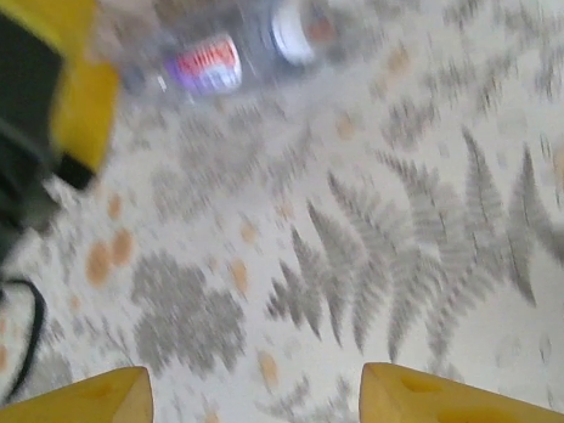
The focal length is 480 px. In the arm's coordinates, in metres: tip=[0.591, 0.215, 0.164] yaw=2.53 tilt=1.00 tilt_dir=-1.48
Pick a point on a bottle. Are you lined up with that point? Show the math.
Bottle: at (223, 56)
Where the gripper would land if lowered vertically: (500, 355)
Offset right in the picture ~ -0.111 m
Offset up in the picture ~ 0.163 m
Picture right, in the arm's axes = (cos(yaw), sin(yaw)) = (cos(2.53), sin(2.53)) = (-0.819, 0.574)
Picture up, in the arm's axes = (-sin(yaw), cos(yaw)) = (-0.574, -0.819)
Move = offset right * picture right + offset up * picture up = -0.111 * (-0.819, 0.574) + 0.163 * (-0.574, -0.819) = (-0.003, -0.197) m
New position = tip + move = (0.591, 0.215) + (-0.003, -0.197) = (0.588, 0.018) m
Distance to move = sqrt((-0.003)**2 + (-0.197)**2) = 0.197 m
Lined up (within 0.02 m)? 0.197 >= 0.02, so no
